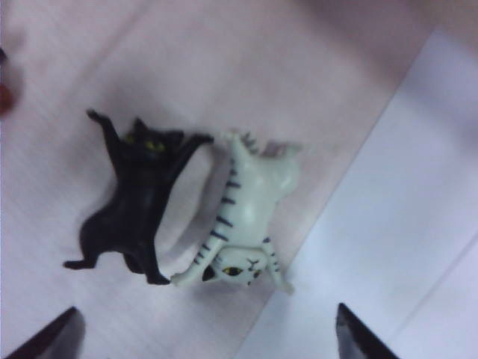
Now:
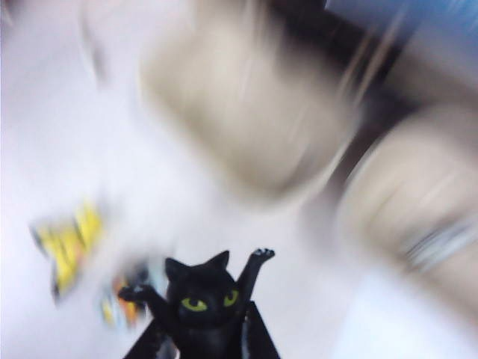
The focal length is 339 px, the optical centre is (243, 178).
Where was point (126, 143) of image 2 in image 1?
out of view
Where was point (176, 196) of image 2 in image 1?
out of view
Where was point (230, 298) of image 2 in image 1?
moved
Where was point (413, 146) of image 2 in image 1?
out of view
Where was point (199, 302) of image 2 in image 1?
moved
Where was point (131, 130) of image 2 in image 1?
out of view
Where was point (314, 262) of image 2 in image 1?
[313, 40]
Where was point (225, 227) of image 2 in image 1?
out of view
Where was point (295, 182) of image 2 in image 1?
out of view
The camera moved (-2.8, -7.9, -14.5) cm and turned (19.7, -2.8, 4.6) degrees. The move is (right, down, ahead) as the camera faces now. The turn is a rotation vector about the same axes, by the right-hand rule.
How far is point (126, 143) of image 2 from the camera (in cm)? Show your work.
Match in image 1: out of view, so can't triangulate
Depth by eye ≈ 34.0 cm
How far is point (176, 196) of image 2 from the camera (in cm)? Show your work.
Match in image 1: out of view, so can't triangulate
Depth by eye ≈ 31.8 cm
